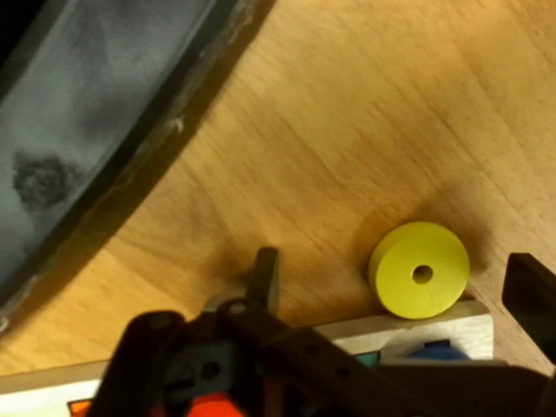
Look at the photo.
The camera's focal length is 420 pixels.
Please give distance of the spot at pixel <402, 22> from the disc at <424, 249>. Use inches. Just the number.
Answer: 3.1
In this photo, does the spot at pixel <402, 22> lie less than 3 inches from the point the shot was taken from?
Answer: no
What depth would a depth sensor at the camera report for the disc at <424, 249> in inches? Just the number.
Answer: 5.9
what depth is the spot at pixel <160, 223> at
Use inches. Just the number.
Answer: 6.0
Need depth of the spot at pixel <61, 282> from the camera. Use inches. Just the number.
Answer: 6.2
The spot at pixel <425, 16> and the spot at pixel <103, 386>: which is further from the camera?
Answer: spot at pixel <425, 16>
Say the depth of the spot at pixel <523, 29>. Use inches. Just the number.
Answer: 5.4
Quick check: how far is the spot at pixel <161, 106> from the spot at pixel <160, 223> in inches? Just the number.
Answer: 2.3
